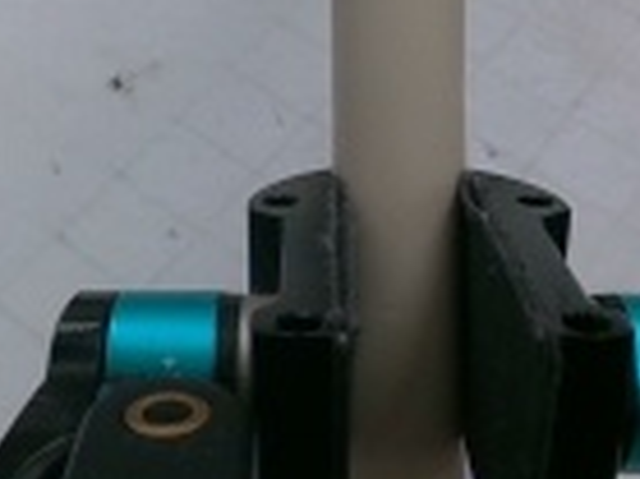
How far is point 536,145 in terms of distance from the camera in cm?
23.3

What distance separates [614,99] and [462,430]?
0.163 meters

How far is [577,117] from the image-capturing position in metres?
0.237

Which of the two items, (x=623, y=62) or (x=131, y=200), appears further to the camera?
(x=623, y=62)

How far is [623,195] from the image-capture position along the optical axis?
0.743 ft

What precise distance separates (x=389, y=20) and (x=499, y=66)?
0.163 metres

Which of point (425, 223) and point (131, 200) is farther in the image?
point (131, 200)

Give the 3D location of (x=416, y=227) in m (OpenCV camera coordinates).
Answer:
(0.009, -0.001, 0.090)

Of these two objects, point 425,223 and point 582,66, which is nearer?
point 425,223

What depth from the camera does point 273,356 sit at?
0.074 meters

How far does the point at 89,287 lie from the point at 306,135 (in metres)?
0.061

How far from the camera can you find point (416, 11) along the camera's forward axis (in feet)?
0.288

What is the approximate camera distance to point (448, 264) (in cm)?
9.3

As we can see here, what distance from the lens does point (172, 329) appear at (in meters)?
0.083

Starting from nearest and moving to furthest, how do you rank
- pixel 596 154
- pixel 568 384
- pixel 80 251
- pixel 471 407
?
pixel 568 384 → pixel 471 407 → pixel 80 251 → pixel 596 154

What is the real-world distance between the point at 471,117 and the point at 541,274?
158 mm

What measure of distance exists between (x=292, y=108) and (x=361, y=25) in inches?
5.78

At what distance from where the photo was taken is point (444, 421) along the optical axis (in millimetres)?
97

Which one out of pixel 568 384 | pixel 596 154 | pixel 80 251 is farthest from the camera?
pixel 596 154

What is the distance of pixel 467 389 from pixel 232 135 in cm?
14.3

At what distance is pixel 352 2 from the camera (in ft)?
0.293

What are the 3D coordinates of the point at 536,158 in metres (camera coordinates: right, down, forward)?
(0.050, -0.019, 0.231)

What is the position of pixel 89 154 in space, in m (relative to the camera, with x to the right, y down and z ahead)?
(-0.052, -0.019, 0.225)
